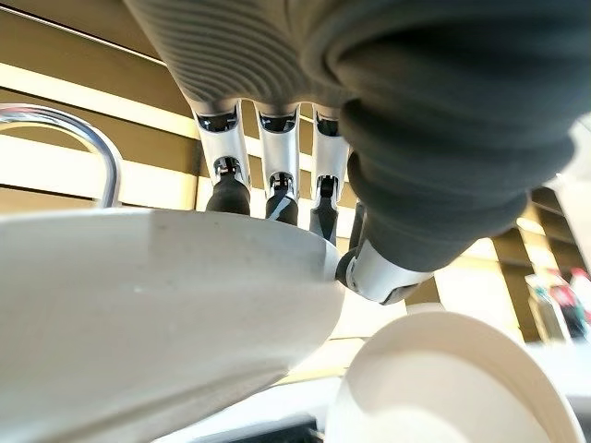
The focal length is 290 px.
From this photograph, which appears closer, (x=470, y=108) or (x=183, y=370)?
(x=470, y=108)

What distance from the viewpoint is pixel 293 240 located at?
10.0 centimetres

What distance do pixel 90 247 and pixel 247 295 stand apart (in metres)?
0.05

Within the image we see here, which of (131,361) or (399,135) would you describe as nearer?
(399,135)

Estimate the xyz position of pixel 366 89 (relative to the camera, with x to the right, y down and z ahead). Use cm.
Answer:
(1.2, -2.9, 5.6)

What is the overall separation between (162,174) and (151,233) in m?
0.65

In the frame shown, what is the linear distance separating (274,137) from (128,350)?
10.5cm

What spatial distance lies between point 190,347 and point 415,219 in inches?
3.57

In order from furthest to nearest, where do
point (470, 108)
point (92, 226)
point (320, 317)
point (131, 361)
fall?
point (320, 317)
point (131, 361)
point (92, 226)
point (470, 108)

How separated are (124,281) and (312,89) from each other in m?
0.08

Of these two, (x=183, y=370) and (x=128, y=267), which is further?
(x=183, y=370)

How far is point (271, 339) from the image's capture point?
0.419ft

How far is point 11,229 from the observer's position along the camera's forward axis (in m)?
0.07

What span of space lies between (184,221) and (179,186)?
64.2 centimetres

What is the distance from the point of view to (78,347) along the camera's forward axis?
88mm

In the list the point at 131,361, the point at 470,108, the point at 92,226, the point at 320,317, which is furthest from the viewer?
the point at 320,317

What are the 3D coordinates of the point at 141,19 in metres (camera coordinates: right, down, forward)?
(-0.039, -0.053, 0.070)

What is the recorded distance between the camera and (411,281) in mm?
99

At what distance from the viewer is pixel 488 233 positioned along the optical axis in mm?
69

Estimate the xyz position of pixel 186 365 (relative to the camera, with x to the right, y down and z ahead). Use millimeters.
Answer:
(-46, 50, 115)

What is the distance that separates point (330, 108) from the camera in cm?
12.2

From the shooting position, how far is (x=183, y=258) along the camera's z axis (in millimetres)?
85

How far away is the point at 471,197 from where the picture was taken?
0.06 metres
